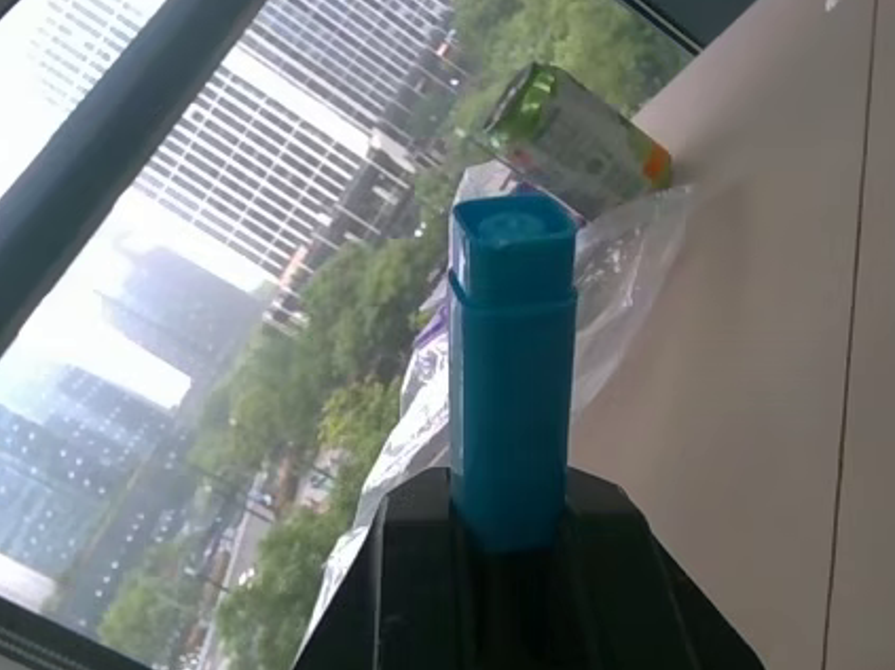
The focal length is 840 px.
Where along the depth axis is the blue pen, counting from the camera?
74mm.

What's the end-to-end length of the blue pen?
34mm.

What's the minimum gripper opening that fits around the blue pen?
11mm.

